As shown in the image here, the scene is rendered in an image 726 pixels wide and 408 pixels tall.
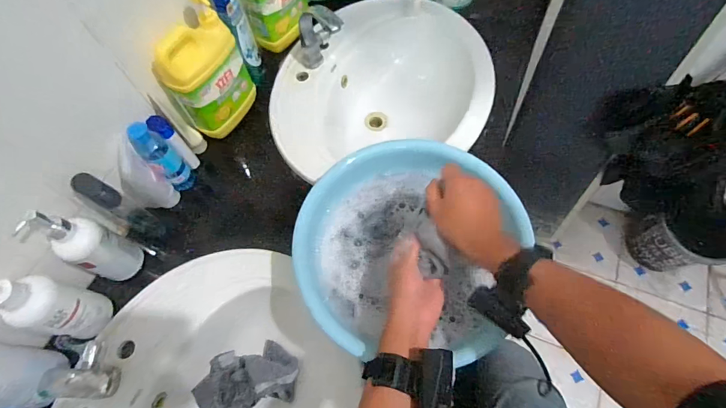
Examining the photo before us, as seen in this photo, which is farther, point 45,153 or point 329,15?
point 329,15

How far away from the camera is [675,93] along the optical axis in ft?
2.930

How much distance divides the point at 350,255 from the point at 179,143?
1.268 ft

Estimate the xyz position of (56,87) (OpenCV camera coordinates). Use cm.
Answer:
(-44.4, -16.9, 54.7)

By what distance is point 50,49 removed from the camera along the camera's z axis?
519 mm

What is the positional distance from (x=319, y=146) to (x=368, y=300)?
1.139 feet

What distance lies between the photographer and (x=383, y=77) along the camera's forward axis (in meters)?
0.921

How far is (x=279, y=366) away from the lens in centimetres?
66.3

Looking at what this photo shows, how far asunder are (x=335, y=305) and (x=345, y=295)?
2.4cm

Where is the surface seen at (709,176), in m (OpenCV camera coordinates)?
(0.915, -0.072, 0.998)

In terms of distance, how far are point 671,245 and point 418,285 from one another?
119.9cm

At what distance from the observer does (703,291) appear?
130.6cm

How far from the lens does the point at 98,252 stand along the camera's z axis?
23.38 inches

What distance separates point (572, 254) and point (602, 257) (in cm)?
10.6

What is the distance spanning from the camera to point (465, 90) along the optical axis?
34.19 inches

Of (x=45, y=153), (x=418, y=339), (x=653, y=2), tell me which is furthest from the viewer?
(x=653, y=2)

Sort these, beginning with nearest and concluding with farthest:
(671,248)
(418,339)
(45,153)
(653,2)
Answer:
(418,339)
(45,153)
(653,2)
(671,248)

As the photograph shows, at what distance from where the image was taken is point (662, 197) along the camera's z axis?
3.729 feet

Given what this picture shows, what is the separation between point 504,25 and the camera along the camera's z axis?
0.904m

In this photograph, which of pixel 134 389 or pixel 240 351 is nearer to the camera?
pixel 134 389

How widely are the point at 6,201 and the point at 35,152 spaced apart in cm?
7.7

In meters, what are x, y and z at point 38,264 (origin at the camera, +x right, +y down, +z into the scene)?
(-0.499, 0.094, 0.581)

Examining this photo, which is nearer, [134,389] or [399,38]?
[134,389]
